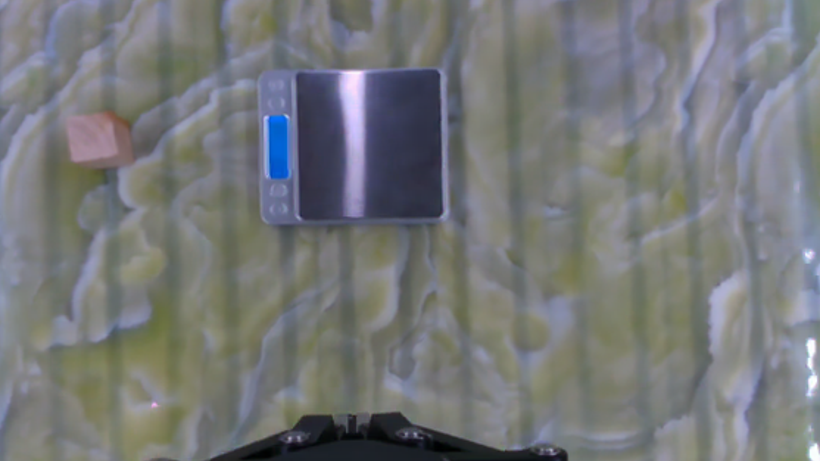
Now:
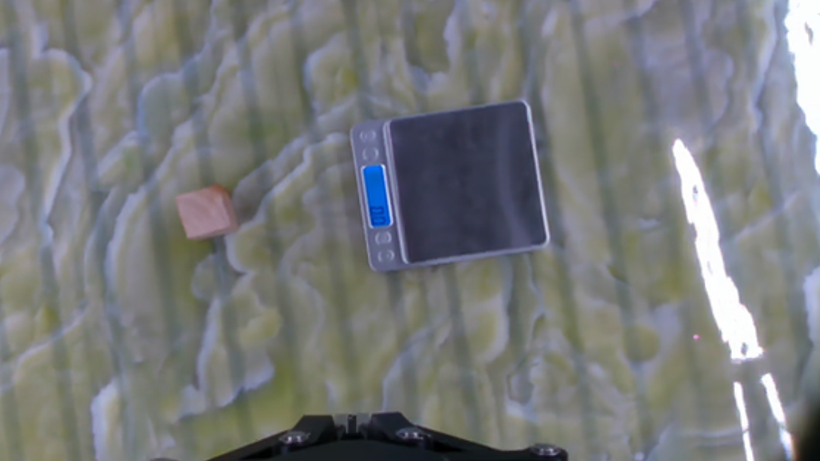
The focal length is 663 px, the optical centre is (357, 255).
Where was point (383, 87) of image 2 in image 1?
[301, 38]
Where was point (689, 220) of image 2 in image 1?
[597, 213]
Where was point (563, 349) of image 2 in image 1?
[450, 329]
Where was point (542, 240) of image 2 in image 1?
[440, 213]
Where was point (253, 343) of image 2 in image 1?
[134, 282]
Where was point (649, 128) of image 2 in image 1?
[568, 115]
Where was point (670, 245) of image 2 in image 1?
[574, 236]
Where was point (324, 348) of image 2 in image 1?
[206, 296]
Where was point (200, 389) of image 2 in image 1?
[74, 321]
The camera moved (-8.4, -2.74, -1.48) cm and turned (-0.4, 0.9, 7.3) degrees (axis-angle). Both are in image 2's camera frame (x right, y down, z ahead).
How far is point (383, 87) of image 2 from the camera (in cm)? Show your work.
Match in image 1: (301, 38)
Lens distortion: small
Corrected for the turn = (301, 38) rotated by (0.4, -0.9, -7.3) degrees = (263, 42)
Parallax in x = 263 - 383 = -120 px
Pixels from centre = 263 - 357 = -94 px
Depth = (focal length × move right - pixels from centre × move ahead) / parallax = (663 × (-8.4) - (-94) × (-1.48)) / (-120) = (-5569.2 - 139.12) / (-120) = -5708.32 / (-120) = 47.6 cm
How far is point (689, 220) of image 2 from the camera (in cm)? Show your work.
Match in image 1: (597, 213)
Lens distortion: small
Corrected for the turn = (597, 213) rotated by (0.4, -0.9, -7.3) degrees = (578, 179)
Parallax in x = 578 - 689 = -111 px
Pixels from centre = 578 - 357 = 221 px
Depth = (focal length × move right - pixels from centre × move ahead) / parallax = (663 × (-8.4) - 221 × (-1.48)) / (-111) = (-5569.2 - (-327.08)) / (-111) = -5242.12 / (-111) = 47.2 cm
